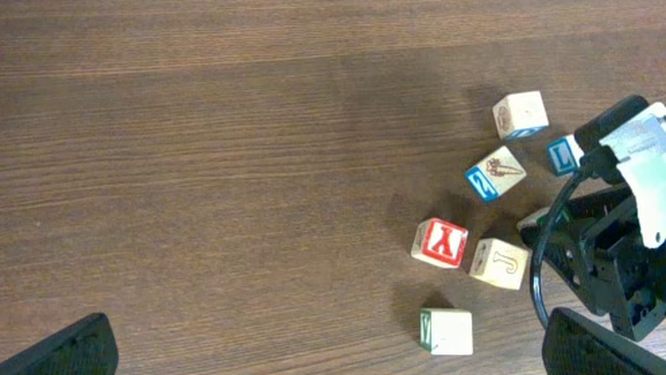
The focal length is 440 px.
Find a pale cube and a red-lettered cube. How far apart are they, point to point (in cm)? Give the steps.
Pale cube: at (446, 323), depth ≈ 32.0 cm
Red-lettered cube: at (441, 238), depth ≈ 33.2 cm
Offset across the image ≈ 6.1 cm
Depth offset = 33.2 - 32.0 = 1.2 cm
Straight-line distance = √(offset across the image² + depth offset²) = √(6.1² + 1.2²) = 6.2 cm
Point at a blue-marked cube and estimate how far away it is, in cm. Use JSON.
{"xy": [564, 150], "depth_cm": 36.5}
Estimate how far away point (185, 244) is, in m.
0.347
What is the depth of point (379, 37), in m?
0.401
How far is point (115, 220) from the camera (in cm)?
34.7
